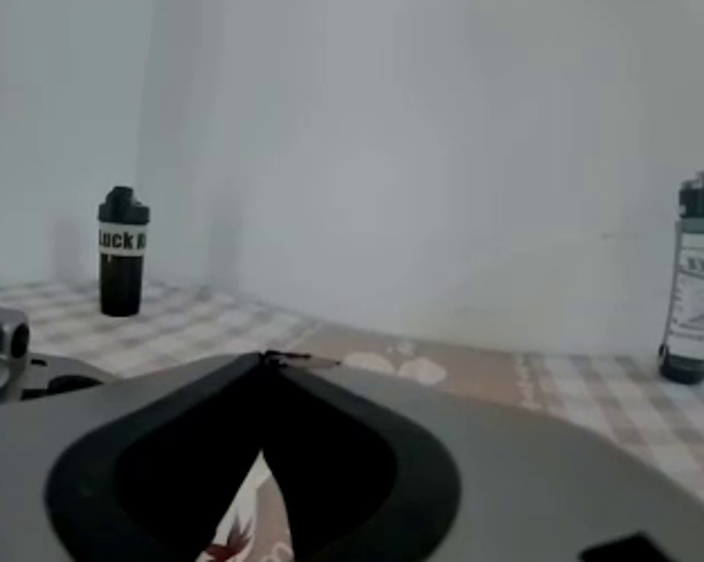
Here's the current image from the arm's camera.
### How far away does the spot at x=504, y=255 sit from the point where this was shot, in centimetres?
54.0 centimetres

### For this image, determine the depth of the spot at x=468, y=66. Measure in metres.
0.492 metres

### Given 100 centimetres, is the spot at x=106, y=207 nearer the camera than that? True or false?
true

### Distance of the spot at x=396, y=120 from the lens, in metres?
0.542 metres

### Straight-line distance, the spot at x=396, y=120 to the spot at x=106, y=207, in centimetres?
51.1 centimetres

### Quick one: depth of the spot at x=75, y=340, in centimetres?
37.7 centimetres

